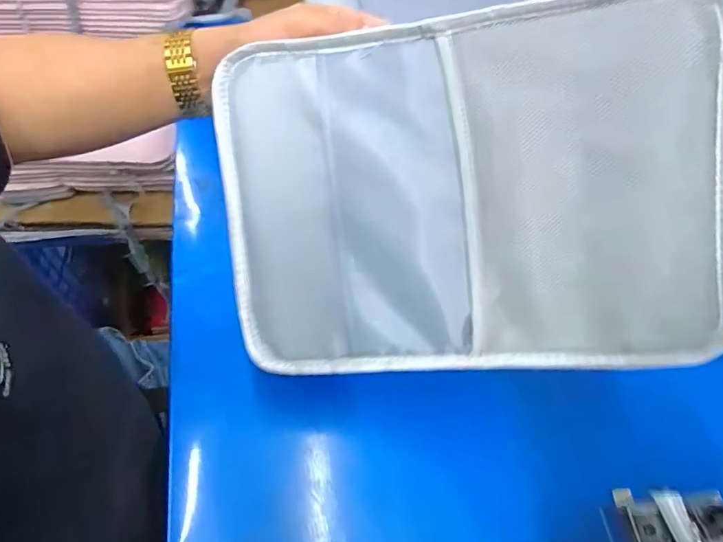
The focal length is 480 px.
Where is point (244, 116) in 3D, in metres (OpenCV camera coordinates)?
(-0.081, -0.107, 0.317)

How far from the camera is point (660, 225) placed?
276mm

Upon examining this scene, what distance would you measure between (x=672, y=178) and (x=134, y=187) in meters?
0.613

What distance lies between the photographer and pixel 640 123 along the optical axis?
0.270 metres

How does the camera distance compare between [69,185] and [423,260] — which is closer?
[423,260]

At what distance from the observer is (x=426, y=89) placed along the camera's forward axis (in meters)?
0.288

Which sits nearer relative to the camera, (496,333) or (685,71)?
(685,71)

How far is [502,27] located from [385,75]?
7.4 centimetres

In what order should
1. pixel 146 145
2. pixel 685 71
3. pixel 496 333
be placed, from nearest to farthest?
1. pixel 685 71
2. pixel 496 333
3. pixel 146 145

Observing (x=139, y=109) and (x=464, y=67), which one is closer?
(x=464, y=67)

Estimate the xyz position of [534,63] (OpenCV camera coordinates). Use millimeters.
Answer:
(102, -123, 276)

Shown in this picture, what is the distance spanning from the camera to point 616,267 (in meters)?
0.293

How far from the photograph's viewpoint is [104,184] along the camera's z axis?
0.629 meters

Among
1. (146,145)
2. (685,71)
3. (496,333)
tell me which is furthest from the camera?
(146,145)

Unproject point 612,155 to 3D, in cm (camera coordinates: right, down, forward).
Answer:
(14.2, -6.6, 27.2)

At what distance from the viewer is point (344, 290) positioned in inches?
13.19

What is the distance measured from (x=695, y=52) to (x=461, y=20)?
12.9 centimetres

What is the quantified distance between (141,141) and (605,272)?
0.524 meters

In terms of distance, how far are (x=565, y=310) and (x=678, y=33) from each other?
0.170 metres

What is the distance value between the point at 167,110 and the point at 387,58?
184mm

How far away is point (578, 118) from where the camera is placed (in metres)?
0.275

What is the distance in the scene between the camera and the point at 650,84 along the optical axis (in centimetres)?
26.8

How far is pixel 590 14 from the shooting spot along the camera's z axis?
0.267 meters
